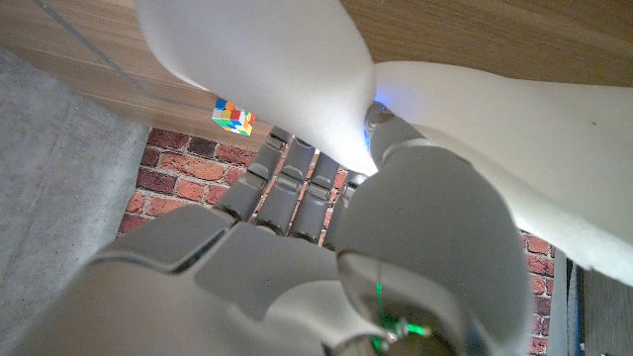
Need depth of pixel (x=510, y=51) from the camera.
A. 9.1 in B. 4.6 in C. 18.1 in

A

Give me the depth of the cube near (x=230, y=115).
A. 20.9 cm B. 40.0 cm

B

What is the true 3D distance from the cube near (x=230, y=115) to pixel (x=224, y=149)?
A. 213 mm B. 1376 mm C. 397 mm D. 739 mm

C

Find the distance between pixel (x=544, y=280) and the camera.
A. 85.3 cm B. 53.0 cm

A

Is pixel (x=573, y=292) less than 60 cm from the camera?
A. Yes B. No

B

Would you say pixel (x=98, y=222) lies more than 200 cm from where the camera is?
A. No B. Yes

A

